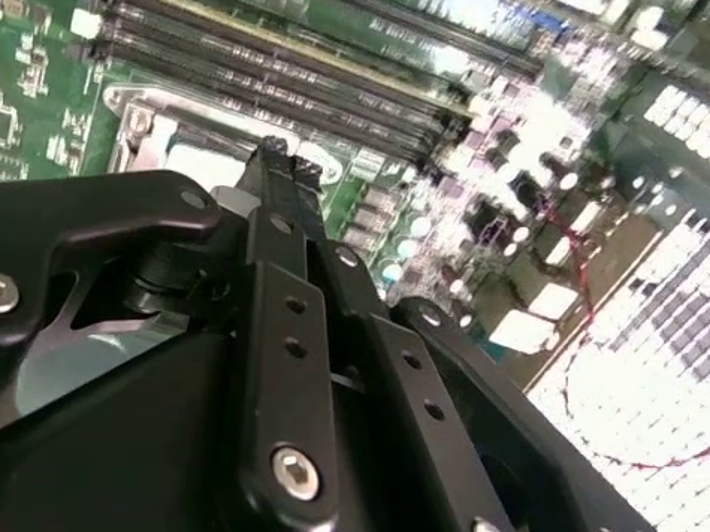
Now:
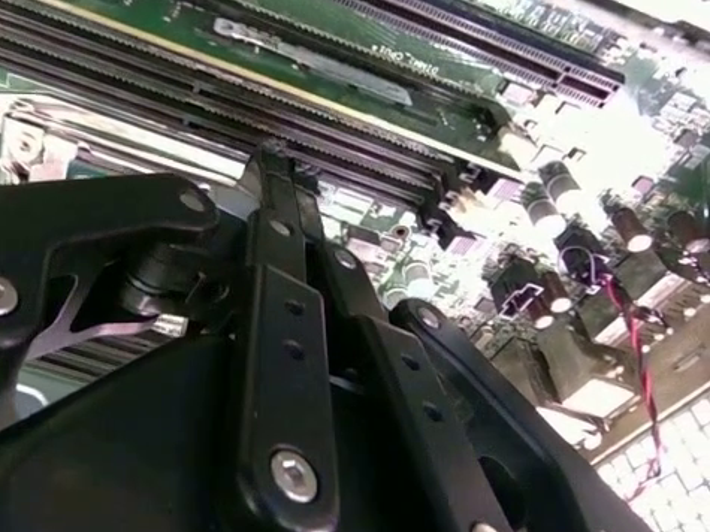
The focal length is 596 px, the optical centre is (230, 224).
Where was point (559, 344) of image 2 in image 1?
[522, 269]
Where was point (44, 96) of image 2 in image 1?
[154, 88]
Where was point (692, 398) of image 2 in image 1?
[614, 288]
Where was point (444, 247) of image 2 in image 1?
[436, 185]
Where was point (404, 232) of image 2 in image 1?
[405, 186]
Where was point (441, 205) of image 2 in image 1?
[432, 156]
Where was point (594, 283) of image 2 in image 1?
[541, 211]
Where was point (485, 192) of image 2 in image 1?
[461, 142]
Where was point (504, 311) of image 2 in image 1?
[480, 242]
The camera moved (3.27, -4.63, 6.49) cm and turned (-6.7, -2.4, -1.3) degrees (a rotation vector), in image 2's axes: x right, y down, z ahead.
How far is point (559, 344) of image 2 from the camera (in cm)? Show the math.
In image 1: (522, 269)
Lens distortion: small
With the camera's turn undone = (522, 269) rotated by (6.7, 2.4, 1.3) degrees = (552, 206)
Shift in y = 206 - 344 = -138 px
Pixels from centre = 206 - 224 = -18 px
Depth = (focal length * move down - pixels from centre * move ahead) / shift = (596 * (-4.63) - (-18) * 6.49) / (-138) = (-2759.48 - (-116.82)) / (-138) = -2642.66 / (-138) = 19.1 cm
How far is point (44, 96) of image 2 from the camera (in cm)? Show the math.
In image 1: (154, 88)
Lens distortion: small
With the camera's turn undone = (154, 88) rotated by (6.7, 2.4, 1.3) degrees = (181, 12)
Shift in x = 181 - 44 = 137 px
Pixels from centre = 181 - 230 = -49 px
Depth = (focal length * move right - pixels from centre * move ahead) / shift = (596 * 3.27 - (-49) * 6.49) / 137 = (1948.92 - (-318.01)) / 137 = 2266.93 / 137 = 16.5 cm
